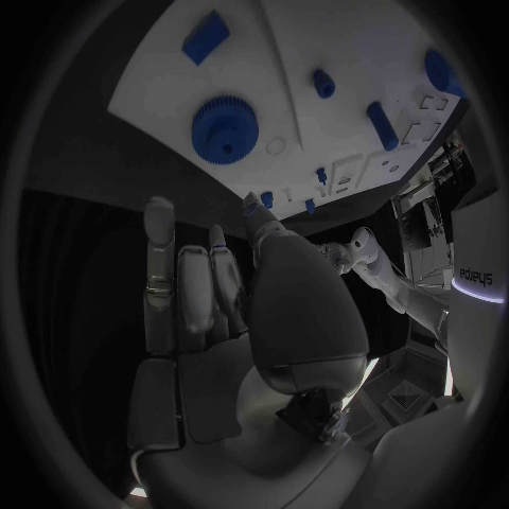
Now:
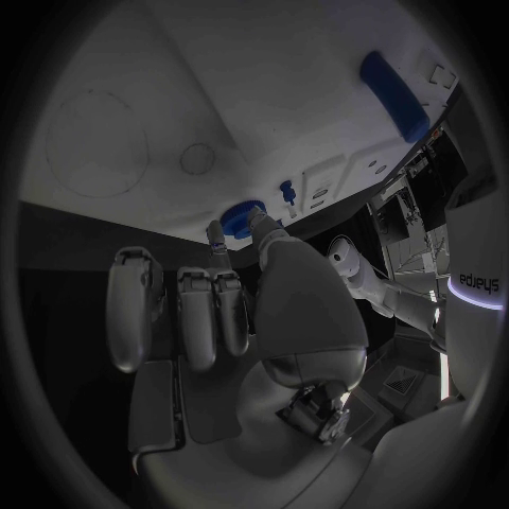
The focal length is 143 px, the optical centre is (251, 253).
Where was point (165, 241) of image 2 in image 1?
[231, 197]
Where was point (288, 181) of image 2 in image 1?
[322, 168]
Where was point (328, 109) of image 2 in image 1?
[348, 129]
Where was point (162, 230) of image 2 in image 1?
[234, 187]
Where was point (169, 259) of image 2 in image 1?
[223, 216]
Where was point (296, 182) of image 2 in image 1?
[328, 169]
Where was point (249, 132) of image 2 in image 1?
[308, 137]
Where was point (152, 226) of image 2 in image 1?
[229, 182]
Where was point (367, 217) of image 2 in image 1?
[391, 218]
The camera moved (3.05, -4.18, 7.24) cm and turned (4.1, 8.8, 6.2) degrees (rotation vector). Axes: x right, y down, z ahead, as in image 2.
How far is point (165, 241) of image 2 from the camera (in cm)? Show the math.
In image 1: (231, 197)
Lens distortion: too large to triangulate
Depth ≈ 16.3 cm
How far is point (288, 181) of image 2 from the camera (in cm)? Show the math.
In image 1: (322, 168)
Lens distortion: too large to triangulate
Depth ≈ 14.5 cm
